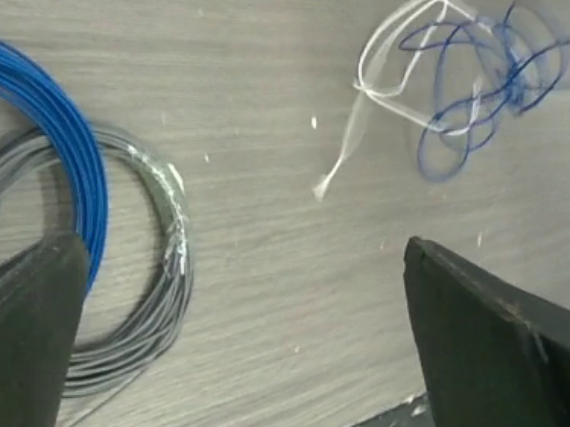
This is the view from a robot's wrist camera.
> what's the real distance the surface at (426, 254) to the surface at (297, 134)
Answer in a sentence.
The segment joining the surface at (426, 254) and the surface at (297, 134) has a length of 22.9 cm.
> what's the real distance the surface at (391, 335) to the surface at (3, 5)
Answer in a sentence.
The segment joining the surface at (391, 335) and the surface at (3, 5) has a length of 30.0 cm.
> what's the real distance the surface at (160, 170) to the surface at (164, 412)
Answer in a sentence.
The segment joining the surface at (160, 170) and the surface at (164, 412) has a length of 12.0 cm.
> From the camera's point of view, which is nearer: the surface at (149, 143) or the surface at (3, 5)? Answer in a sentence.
For the surface at (149, 143) versus the surface at (3, 5), closer to the camera is the surface at (3, 5).
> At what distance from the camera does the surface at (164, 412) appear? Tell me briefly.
The surface at (164, 412) sits 29.9 cm from the camera.
